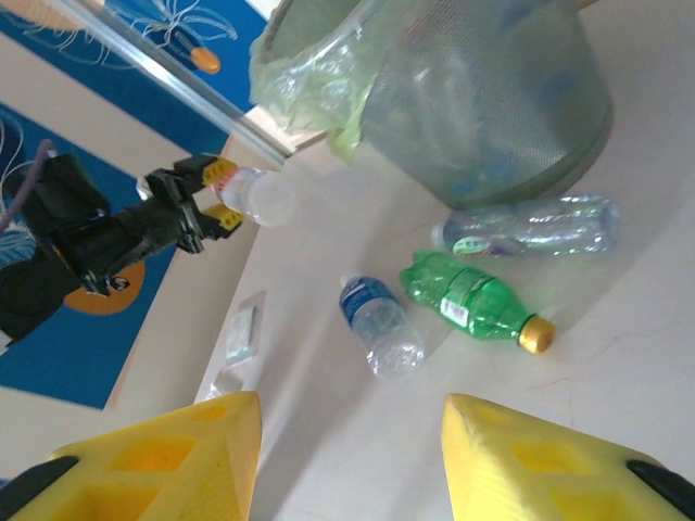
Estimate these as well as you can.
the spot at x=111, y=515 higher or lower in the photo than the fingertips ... lower
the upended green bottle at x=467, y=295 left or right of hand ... right
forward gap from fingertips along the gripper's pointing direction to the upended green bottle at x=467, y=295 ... 11 inches
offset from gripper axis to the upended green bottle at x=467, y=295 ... right 4 inches; down 5 inches
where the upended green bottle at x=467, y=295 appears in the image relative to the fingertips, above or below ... above
